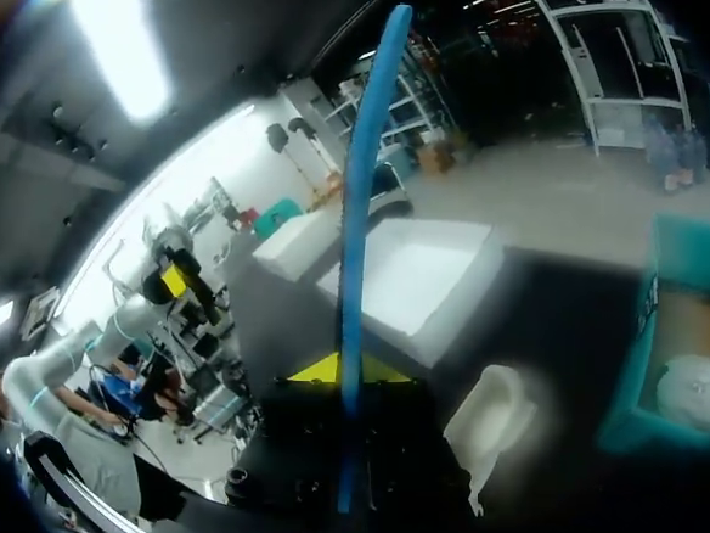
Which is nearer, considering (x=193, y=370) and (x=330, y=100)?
(x=193, y=370)

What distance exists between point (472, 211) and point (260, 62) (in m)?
4.488

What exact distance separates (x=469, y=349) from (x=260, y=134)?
190.17 inches

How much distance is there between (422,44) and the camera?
227.1cm

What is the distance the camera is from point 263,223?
1.688m

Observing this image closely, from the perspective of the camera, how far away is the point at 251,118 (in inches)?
152.86

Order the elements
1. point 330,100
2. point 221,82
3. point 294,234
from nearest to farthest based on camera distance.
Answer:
point 294,234
point 221,82
point 330,100

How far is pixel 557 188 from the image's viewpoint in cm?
158.8

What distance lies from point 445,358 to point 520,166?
2627 millimetres

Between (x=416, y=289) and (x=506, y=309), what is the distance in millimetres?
235

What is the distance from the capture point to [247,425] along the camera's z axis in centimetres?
154.5

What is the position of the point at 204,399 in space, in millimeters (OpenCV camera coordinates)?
(-1152, 1036, 1540)

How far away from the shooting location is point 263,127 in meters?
4.029

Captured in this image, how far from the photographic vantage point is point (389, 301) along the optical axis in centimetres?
62.7

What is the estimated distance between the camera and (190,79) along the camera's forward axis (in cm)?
255.5

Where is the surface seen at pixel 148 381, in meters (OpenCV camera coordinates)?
(-1.604, 0.914, 1.372)

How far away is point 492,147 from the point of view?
2.842 metres

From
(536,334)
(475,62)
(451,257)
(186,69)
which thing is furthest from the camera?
(475,62)

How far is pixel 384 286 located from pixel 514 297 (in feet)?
1.134

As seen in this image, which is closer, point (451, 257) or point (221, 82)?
point (451, 257)

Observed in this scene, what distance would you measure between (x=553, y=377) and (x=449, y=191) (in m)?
2.641

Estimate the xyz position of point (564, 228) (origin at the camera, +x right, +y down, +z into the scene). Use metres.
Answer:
(1.422, -0.247, 1.297)
